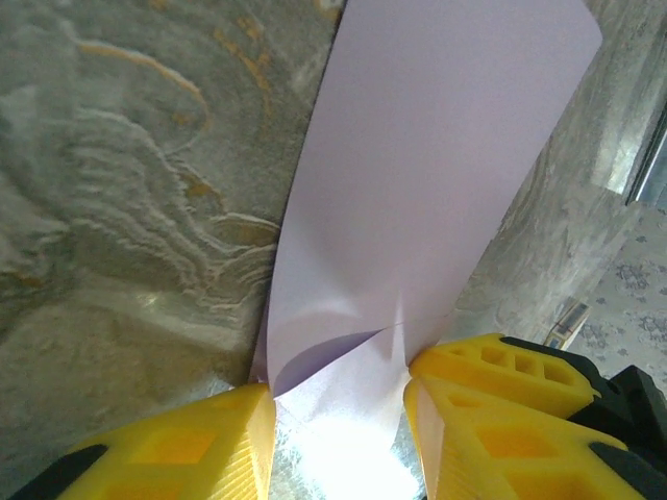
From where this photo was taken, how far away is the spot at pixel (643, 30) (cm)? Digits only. 16.9
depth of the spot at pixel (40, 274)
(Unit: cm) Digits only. 4.9
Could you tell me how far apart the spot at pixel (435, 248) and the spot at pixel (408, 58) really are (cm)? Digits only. 6.3
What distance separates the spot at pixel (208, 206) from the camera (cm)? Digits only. 6.1
